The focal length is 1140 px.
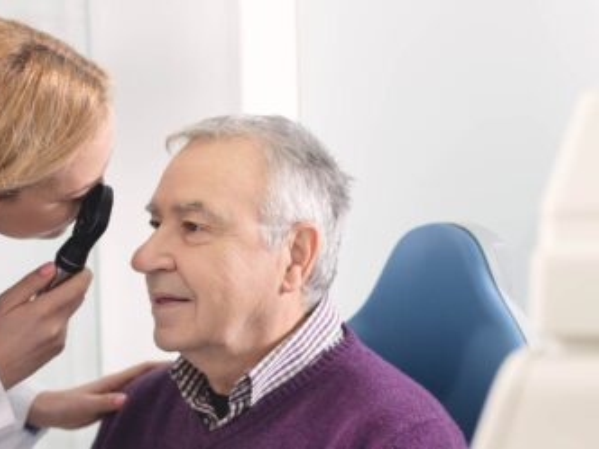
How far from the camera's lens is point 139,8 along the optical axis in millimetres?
2314

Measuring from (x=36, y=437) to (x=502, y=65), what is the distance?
794mm

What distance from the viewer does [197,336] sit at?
1341mm

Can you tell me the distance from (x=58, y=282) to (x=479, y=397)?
54cm

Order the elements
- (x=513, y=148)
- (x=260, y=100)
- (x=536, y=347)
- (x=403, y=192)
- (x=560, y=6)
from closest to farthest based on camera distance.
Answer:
1. (x=536, y=347)
2. (x=560, y=6)
3. (x=513, y=148)
4. (x=403, y=192)
5. (x=260, y=100)

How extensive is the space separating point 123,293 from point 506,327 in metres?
1.11

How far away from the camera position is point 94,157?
1.32 m

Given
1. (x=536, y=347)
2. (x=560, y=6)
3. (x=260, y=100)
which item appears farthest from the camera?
(x=260, y=100)

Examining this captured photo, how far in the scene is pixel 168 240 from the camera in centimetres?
137

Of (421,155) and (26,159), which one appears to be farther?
(421,155)

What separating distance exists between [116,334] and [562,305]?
1970 mm

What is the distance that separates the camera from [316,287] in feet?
4.62

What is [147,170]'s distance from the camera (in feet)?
6.63

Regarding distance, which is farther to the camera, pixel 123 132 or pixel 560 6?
pixel 123 132

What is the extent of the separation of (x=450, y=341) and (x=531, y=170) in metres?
0.26

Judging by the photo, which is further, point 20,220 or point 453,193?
point 453,193

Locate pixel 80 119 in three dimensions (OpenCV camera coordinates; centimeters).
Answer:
(-24, -12, 126)

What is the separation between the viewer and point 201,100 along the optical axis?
2.24 metres

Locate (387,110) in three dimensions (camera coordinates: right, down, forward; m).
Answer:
(0.13, -0.17, 1.69)

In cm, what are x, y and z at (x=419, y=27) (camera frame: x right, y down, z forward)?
(16, -27, 156)

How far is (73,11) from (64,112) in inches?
44.5

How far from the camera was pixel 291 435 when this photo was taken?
1.31 metres

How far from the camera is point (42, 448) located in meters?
2.31
